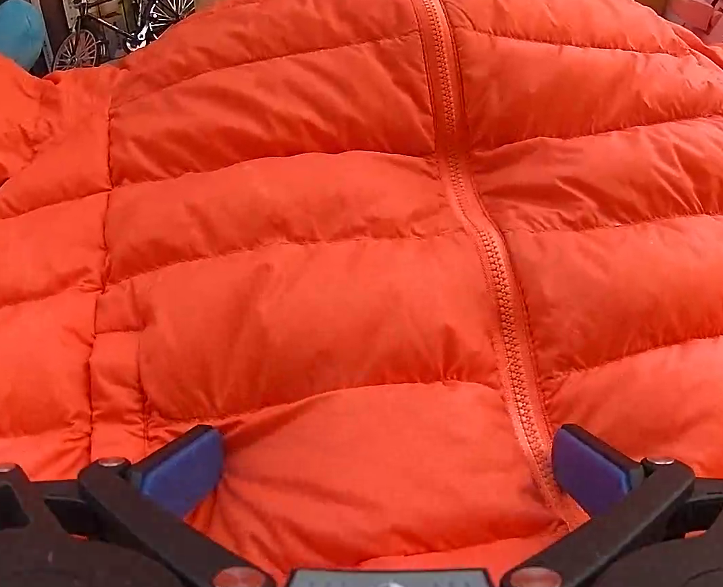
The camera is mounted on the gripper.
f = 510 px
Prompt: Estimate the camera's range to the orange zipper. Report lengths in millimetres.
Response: 176 mm.

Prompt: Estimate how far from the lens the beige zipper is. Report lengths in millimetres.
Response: No beige zipper in this image.

